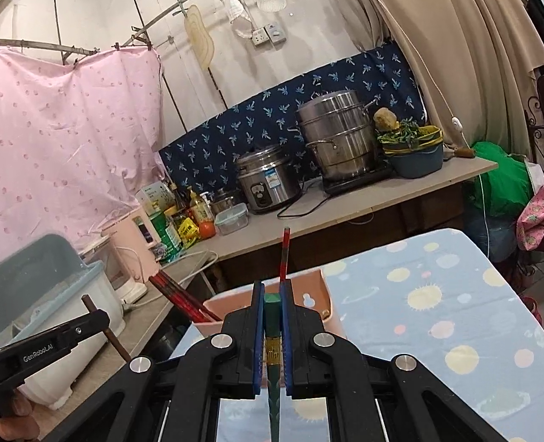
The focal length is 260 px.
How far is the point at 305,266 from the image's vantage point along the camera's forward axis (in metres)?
0.962

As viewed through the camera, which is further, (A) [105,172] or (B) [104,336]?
(A) [105,172]

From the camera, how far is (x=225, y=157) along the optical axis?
4.554 feet

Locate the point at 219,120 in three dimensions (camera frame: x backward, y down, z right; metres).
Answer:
(-1.305, -0.531, -0.275)

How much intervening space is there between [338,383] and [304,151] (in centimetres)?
133.3

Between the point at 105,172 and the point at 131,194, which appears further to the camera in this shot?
the point at 131,194

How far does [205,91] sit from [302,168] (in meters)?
0.719

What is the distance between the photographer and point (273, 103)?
123.1cm

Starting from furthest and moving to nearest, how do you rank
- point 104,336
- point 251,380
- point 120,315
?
point 120,315 → point 104,336 → point 251,380

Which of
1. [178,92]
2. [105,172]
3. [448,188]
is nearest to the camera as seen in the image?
[448,188]

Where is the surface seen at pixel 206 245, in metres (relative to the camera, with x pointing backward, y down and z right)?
(-1.070, 0.101, -0.272)

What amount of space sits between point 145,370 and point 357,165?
0.989 metres

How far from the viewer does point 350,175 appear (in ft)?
3.166

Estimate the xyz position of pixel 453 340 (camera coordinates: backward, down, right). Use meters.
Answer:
(-0.267, 0.161, 0.246)

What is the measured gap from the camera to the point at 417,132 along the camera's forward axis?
74.9 centimetres

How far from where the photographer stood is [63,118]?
790 millimetres

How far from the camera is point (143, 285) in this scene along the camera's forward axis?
0.748 meters

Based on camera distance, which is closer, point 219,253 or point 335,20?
point 219,253

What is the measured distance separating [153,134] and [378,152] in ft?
3.866

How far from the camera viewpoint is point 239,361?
0.071m

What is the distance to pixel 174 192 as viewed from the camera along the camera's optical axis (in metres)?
1.317

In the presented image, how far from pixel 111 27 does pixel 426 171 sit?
6.792ft

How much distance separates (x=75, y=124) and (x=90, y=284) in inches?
32.00
